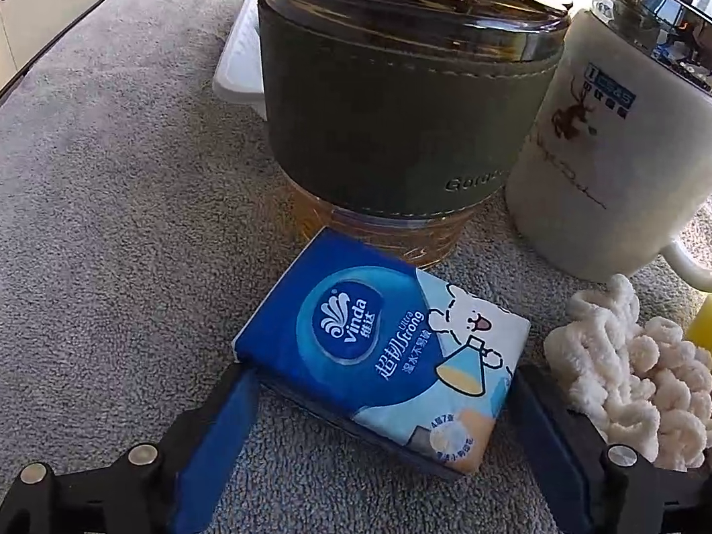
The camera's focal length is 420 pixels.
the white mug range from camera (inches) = 4.3
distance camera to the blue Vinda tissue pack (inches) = 4.2
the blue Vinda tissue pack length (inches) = 2.8
